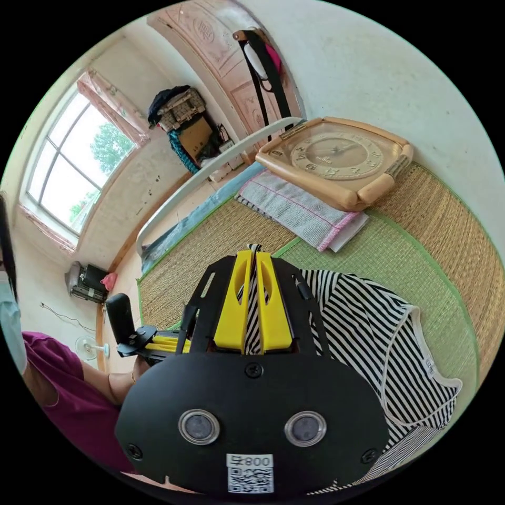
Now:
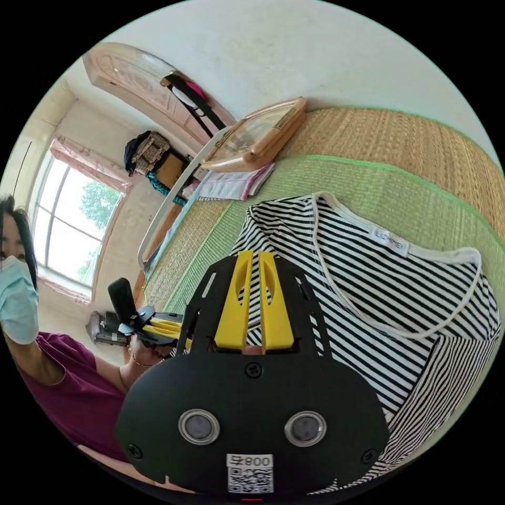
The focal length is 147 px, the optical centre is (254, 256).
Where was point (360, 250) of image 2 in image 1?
[411, 371]
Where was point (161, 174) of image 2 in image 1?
[184, 136]
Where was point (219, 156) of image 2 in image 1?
[284, 155]
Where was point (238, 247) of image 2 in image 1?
hidden
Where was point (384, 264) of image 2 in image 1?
[418, 383]
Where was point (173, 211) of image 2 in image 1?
[184, 178]
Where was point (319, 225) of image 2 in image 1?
[397, 338]
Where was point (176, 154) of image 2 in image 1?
[208, 120]
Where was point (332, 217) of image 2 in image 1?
[409, 334]
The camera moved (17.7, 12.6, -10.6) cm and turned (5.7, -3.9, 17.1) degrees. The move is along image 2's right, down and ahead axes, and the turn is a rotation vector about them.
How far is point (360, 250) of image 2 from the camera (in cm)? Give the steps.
Same point in image 1: (411, 371)
Lens distortion: too large to triangulate
Depth by eye ≈ 17.9 cm
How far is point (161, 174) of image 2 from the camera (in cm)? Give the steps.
Same point in image 1: (184, 136)
Lens distortion: too large to triangulate
Depth by eye ≈ 166.5 cm
